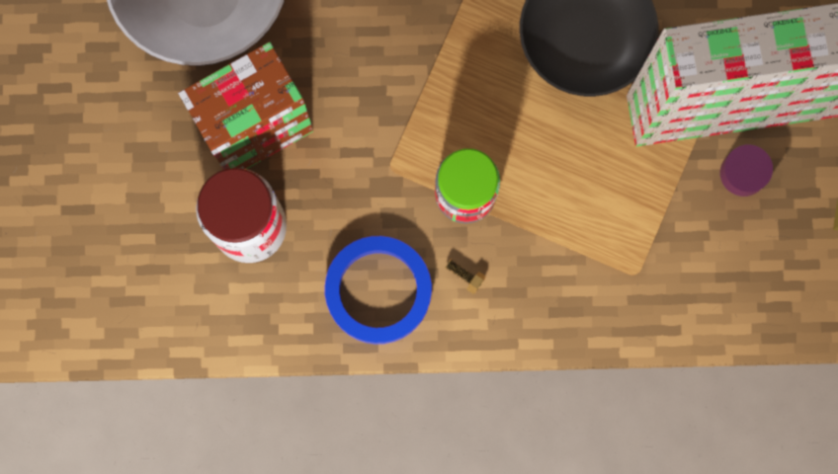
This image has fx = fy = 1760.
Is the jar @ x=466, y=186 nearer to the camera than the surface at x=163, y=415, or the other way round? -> the jar @ x=466, y=186
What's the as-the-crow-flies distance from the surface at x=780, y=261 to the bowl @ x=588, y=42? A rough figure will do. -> 0.3 m
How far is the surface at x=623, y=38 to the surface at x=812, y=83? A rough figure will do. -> 0.3 m
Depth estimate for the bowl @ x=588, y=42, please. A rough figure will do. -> 1.8 m
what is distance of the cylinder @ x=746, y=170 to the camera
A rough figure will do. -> 1.7 m
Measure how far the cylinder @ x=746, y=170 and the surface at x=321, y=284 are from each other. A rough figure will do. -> 0.4 m
